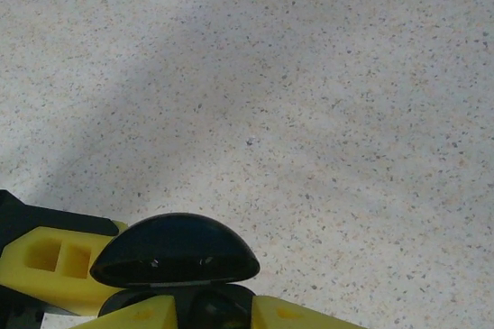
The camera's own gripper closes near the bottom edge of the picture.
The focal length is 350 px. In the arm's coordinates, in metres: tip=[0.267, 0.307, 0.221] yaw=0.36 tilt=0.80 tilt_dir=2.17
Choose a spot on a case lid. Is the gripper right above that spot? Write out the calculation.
Case lid: at (172, 248)
Spot straight below the gripper: (214, 312)
Gap right in the image ≈ -0.009 m
Gap up in the image ≈ 0.016 m
Image right, in the arm's axes = (cos(yaw), sin(yaw)) = (cos(0.36), sin(0.36)) = (0.936, 0.352)
Image up, in the arm's axes = (-sin(yaw), cos(yaw)) = (-0.352, 0.936)
Move = gap right × image right + gap up × image up = -0.009 × (0.936, 0.352) + 0.016 × (-0.352, 0.936) = (-0.014, 0.012) m
New position = tip + move = (0.267, 0.307) + (-0.014, 0.012) = (0.253, 0.319) m
Distance to move = √((-0.014)² + 0.012²) = 0.018 m
Lined up (within 0.02 m)? 0.018 < 0.02, so yes
